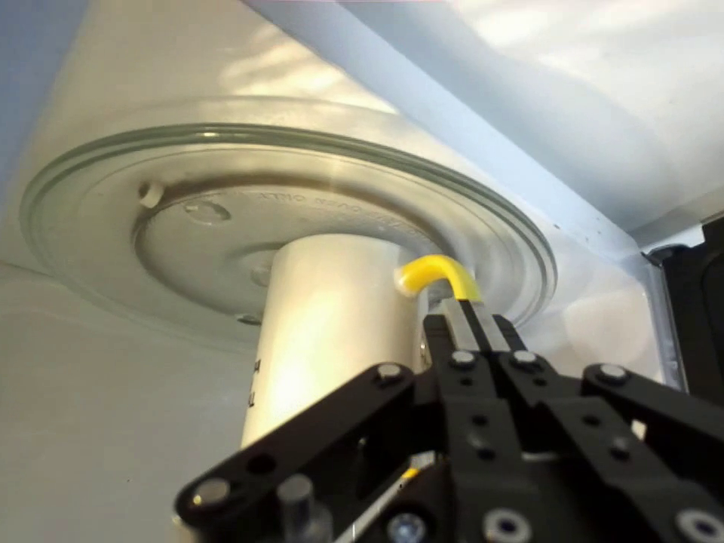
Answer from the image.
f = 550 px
i need the depth for the white mug near (332, 325)
Measure in centimeters. Roughly is fine. Answer: 23 centimetres
how far the surface at (511, 125) from the white mug near (332, 325)
Measure in centimeters. Roughly is fine. Answer: 12 centimetres
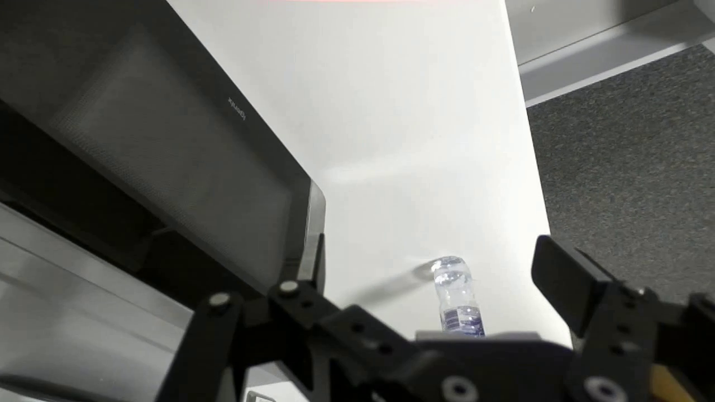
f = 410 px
i need the depth for the bottle near (453, 290)
Measure in centimeters. Roughly is fine. Answer: 72 centimetres
how far the surface at (525, 74) from the bottle near (453, 290)
Measure in centimeters. Roughly is fine. Answer: 37 centimetres
